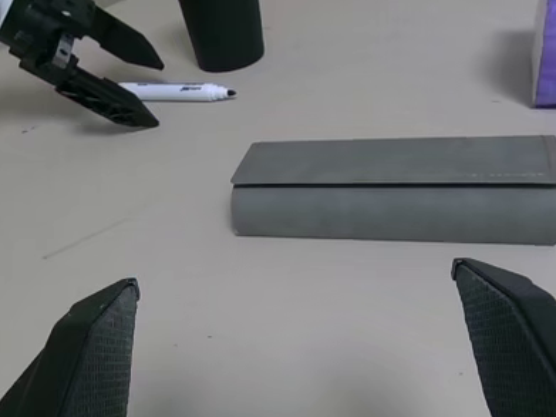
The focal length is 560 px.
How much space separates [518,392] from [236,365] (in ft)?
0.478

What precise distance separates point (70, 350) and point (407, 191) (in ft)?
0.635

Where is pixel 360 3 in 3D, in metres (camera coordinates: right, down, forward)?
(0.082, -0.203, 0.579)

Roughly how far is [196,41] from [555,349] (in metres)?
0.440

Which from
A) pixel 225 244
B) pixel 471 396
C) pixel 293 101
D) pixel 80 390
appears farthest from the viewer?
pixel 293 101

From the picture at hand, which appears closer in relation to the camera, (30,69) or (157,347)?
(157,347)

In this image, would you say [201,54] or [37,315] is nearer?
[37,315]

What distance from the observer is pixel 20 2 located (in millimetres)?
371

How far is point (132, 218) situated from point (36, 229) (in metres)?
0.060

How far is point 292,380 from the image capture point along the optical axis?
215 mm

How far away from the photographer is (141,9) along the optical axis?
0.692 metres

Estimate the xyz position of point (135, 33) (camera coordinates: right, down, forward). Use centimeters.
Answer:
(-11.4, -14.0, 45.7)

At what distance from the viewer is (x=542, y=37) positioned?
32.8cm

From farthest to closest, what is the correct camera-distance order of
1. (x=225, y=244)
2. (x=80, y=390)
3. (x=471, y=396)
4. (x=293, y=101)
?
1. (x=293, y=101)
2. (x=225, y=244)
3. (x=471, y=396)
4. (x=80, y=390)

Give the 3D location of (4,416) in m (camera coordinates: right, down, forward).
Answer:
(-0.041, 0.031, 0.079)

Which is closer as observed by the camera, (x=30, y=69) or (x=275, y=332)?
(x=275, y=332)

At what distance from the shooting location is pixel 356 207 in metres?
0.265

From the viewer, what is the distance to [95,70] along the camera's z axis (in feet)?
1.782

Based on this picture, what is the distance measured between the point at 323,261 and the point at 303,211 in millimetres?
26

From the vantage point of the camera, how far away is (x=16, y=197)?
365 millimetres

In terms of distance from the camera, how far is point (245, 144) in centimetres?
38.0

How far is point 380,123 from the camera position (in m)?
0.377

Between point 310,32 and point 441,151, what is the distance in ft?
0.978
